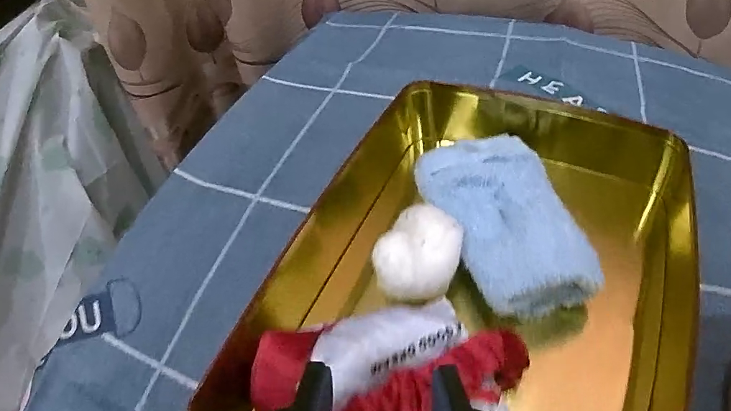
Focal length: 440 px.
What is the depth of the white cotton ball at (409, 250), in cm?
20.9
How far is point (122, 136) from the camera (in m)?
0.594
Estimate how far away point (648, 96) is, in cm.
29.7
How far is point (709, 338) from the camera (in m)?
0.180
